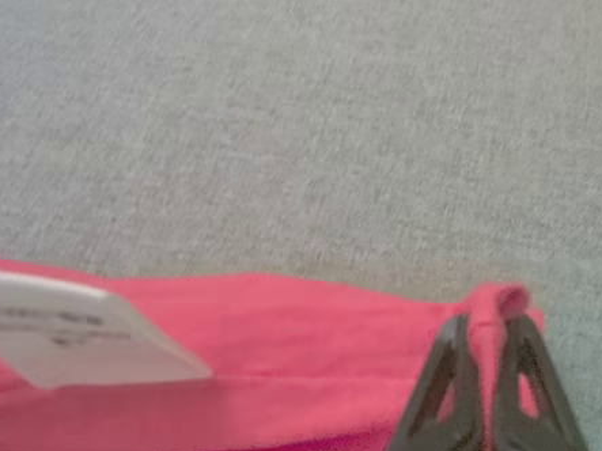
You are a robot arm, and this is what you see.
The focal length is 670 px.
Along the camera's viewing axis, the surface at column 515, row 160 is 19 centimetres out.
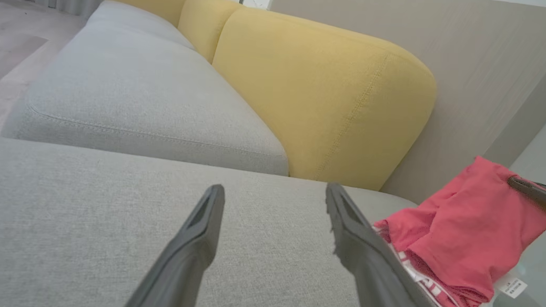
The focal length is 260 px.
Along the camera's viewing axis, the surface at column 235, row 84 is 113 centimetres out.
